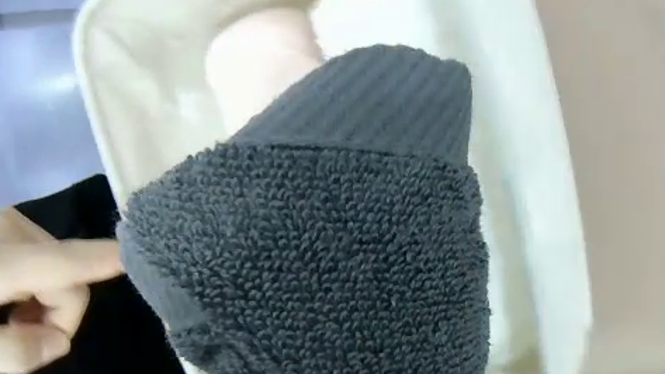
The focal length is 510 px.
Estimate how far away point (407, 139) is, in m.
0.095
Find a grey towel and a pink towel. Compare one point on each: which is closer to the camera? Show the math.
Grey towel: at (325, 318), depth ~ 9.0 cm
Pink towel: at (262, 44), depth ~ 26.2 cm
Comparison: 9.0 < 26.2
Closer: grey towel
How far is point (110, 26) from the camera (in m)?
0.253
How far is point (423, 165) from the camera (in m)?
0.094
